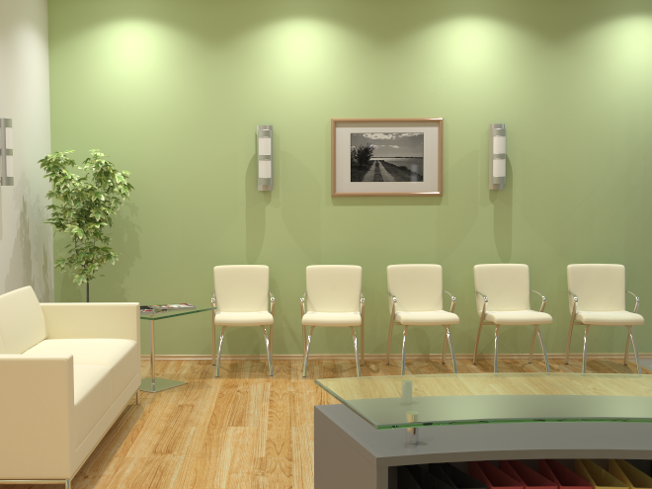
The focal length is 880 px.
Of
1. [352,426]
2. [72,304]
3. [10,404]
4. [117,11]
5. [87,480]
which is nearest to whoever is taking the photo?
[352,426]

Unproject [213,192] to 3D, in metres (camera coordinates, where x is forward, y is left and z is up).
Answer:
(7.84, 1.01, 0.47)

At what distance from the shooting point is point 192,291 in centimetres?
789

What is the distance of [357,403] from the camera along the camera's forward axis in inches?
68.5

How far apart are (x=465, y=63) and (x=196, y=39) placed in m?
2.41

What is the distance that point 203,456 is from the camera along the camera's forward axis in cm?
508

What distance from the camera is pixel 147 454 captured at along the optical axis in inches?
201

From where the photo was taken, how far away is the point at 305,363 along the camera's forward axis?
23.8 feet

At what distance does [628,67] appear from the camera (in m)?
7.93

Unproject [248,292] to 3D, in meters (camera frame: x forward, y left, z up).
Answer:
(7.71, 0.69, -0.43)

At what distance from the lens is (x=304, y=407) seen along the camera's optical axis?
246 inches

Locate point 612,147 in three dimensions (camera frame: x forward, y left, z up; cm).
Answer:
(797, -256, 86)

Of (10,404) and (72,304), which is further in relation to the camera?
(72,304)

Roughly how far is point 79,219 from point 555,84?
4.32 metres

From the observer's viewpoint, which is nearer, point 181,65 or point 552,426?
point 552,426

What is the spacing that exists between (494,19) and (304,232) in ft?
8.29

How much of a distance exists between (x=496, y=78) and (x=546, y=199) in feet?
3.83

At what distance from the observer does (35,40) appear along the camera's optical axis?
23.9ft

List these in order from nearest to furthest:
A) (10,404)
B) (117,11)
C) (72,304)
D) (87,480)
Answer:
1. (10,404)
2. (87,480)
3. (72,304)
4. (117,11)

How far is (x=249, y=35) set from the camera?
25.5 ft

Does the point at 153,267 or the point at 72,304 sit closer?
the point at 72,304

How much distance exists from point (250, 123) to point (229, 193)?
2.12 ft

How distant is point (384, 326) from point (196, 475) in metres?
3.51
